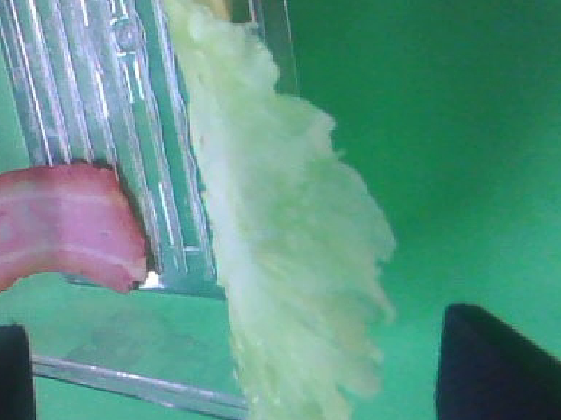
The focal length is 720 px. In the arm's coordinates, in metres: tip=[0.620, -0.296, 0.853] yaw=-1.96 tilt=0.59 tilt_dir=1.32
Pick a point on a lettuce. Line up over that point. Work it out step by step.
Lettuce: at (300, 233)
Going straight down, the gripper lands at: (317, 267)
Offset right in the picture ≈ -0.004 m
Offset up in the picture ≈ 0.007 m
Picture right, in the arm's axes = (cos(yaw), sin(yaw)) = (cos(-1.96), sin(-1.96)) = (-0.379, -0.925)
Picture up, in the arm's axes = (-sin(yaw), cos(yaw)) = (0.925, -0.379)
Move = offset right × picture right + offset up × picture up = -0.004 × (-0.379, -0.925) + 0.007 × (0.925, -0.379) = (0.008, 0.001) m
Target = tip + move = (0.620, -0.296) + (0.008, 0.001) = (0.628, -0.295) m
Length of the move = √(0.008² + 0.001²) = 0.008 m
Lined up already (within 0.02 m)? 0.008 < 0.02, so yes
